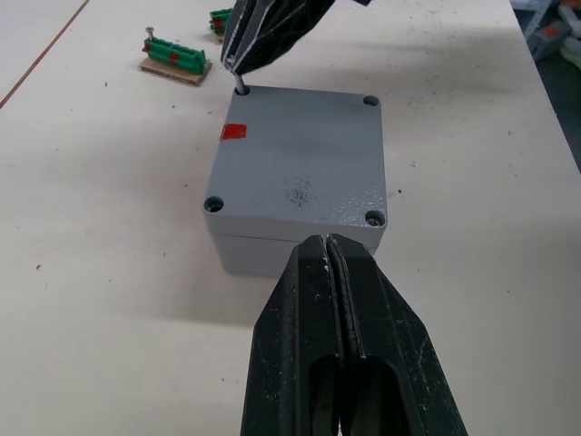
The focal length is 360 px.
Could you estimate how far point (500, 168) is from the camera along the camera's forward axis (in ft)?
0.74

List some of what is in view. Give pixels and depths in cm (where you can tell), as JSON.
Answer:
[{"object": "small screw", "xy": [240, 85], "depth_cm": 16.8}, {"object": "box", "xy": [295, 168], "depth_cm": 14.6}, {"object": "counter", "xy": [472, 273]}]

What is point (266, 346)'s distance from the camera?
0.202 ft

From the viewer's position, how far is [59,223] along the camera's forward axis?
191mm

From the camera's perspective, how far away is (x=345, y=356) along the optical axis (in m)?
0.06

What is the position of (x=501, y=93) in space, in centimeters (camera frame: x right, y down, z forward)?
(16.1, -9.4, 27.0)

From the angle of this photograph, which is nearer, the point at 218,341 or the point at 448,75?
the point at 218,341

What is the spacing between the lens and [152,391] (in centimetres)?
14.9

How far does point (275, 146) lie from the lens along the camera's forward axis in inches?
6.02

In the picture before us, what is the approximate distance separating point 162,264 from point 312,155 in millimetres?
94

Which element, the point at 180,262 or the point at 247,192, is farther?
the point at 180,262

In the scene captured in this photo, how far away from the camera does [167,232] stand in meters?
0.19

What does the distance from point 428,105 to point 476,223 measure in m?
0.10

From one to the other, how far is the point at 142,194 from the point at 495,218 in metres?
0.20

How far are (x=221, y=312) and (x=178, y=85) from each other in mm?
172

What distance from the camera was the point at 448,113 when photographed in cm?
25.4

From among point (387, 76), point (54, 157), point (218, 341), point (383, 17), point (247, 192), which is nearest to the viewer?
point (247, 192)

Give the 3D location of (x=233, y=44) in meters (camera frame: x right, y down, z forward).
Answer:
(-0.025, -0.077, 0.160)
